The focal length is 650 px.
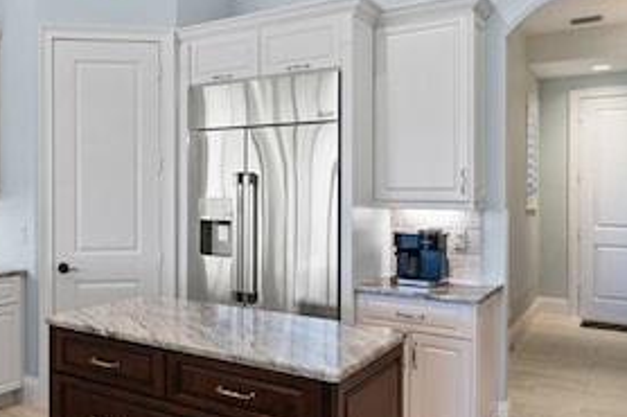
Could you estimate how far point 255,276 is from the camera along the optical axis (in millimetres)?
4058

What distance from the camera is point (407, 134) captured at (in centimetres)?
403

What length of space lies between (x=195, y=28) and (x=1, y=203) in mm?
1789

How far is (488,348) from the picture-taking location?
12.8ft

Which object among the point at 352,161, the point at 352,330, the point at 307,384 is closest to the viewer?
the point at 307,384

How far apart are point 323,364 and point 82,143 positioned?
108 inches

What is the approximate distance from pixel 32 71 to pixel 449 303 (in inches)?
114

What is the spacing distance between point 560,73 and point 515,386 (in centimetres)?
391

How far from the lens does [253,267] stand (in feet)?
13.3

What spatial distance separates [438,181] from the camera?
12.9ft

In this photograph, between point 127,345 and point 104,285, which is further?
point 104,285

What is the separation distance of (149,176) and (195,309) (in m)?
1.77

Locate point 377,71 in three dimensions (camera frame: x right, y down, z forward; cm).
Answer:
(35, -83, 410)

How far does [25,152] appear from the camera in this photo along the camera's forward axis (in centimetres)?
406

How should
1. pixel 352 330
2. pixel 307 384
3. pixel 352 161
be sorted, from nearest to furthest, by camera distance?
pixel 307 384 → pixel 352 330 → pixel 352 161

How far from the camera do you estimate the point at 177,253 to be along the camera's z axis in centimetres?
428

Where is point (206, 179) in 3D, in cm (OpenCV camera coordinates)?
(-72, -19, 420)

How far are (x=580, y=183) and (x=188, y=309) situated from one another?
20.1ft

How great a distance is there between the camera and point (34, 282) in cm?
404

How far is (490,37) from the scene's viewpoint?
4.10m

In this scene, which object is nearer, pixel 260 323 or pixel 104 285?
pixel 260 323

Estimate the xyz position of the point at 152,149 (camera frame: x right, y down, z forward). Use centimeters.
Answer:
(-110, -39, 427)

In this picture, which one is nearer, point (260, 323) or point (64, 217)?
point (260, 323)
